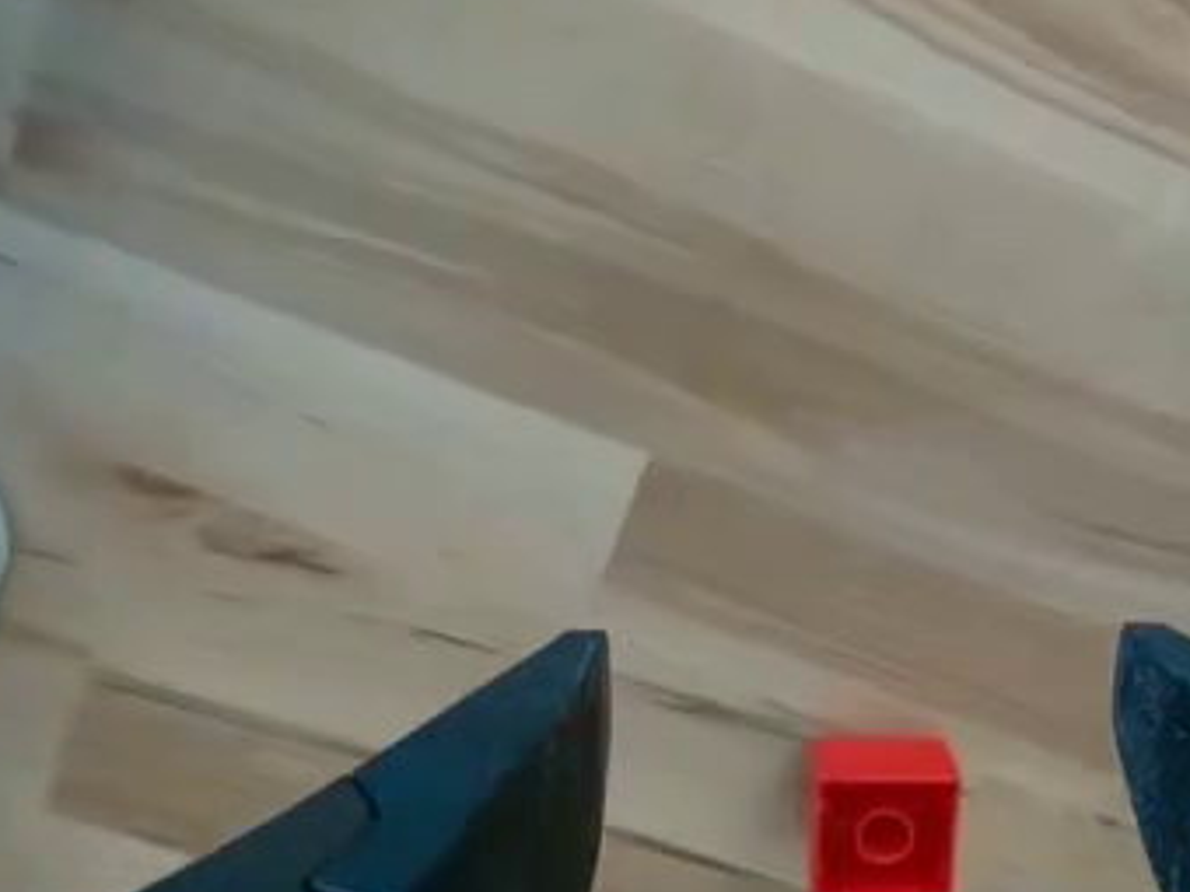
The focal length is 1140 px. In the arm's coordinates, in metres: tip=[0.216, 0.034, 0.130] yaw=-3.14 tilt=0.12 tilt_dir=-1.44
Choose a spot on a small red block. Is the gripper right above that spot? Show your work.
Small red block: at (883, 816)
Where the gripper would land: (824, 404)
Offset right in the image ≈ 0.013 m
Offset up in the image ≈ -0.088 m
Image right, in the arm's axes = (cos(yaw), sin(yaw)) = (cos(-3.14), sin(-3.14)) = (-1.000, -0.002)
Image up, in the arm's axes = (-sin(yaw), cos(yaw)) = (0.002, -1.000)
Move = offset right * image right + offset up * image up = 0.013 * (-1.000, -0.002) + (-0.088) * (0.002, -1.000) = (-0.013, 0.088) m
Goal = tip + move = (0.216, 0.034) + (-0.013, 0.088) = (0.203, 0.122) m
Length of the move = sqrt((-0.013)^2 + 0.088^2) = 0.089 m
Lined up (within 0.02 m)? 0.089 >= 0.02, so no
